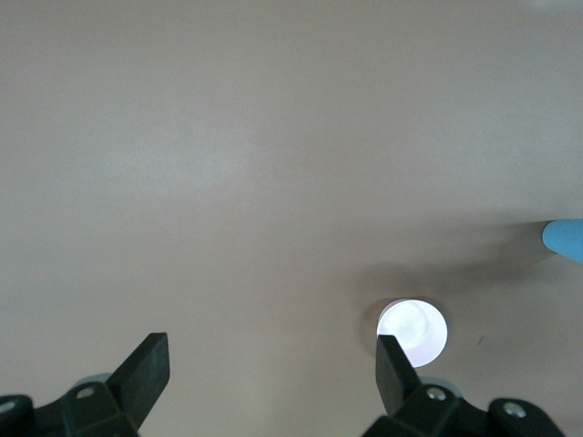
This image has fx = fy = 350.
Operator: From this vantage point, how far off is the point at x=79, y=211 (mm)? A rough figure will do.
Robot: Estimated at 638 mm.
Operator: I'd like to know the distance between the point at x=159, y=355 and the point at x=544, y=341. Measure in mm. A rough figure will do.
Robot: Around 722 mm.
Operator: distance the point at x=296, y=203 and the point at x=79, y=211
Measure in mm. A rough figure will do.
Robot: It comes to 395 mm.
Operator: Would the point at x=407, y=75 be farther from the viewpoint than the point at x=159, y=355? Reply YES or NO.
Robot: YES
Operator: Camera distance of the point at x=519, y=66 (mm)? A rough figure will do.
Robot: Depth: 588 mm.
Operator: I want to know how far the point at x=296, y=203 is from the camera. Measure in mm. A rough figure will do.
Robot: Its depth is about 623 mm.
Operator: how far away is the point at x=519, y=66 from the point at x=407, y=75
Measure in mm. A rough figure will do.
Robot: approx 187 mm
